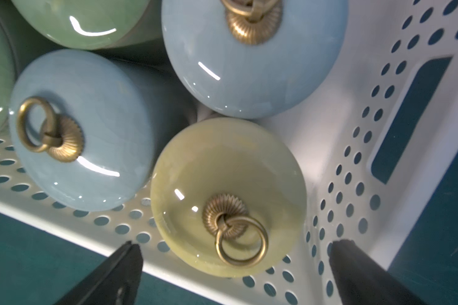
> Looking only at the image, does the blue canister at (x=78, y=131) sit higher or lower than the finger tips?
The blue canister at (x=78, y=131) is higher in the image.
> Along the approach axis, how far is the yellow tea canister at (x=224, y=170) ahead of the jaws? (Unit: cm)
About 1.8 cm.
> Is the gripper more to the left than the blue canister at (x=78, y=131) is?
No
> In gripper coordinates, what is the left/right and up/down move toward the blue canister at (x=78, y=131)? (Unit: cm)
You'd move 7.1 cm to the left and 5.0 cm up.
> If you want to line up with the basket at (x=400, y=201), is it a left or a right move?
Right, as far as I can tell.
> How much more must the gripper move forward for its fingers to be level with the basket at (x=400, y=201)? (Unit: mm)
25 mm in the pointing direction.
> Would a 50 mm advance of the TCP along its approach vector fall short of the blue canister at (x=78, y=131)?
No
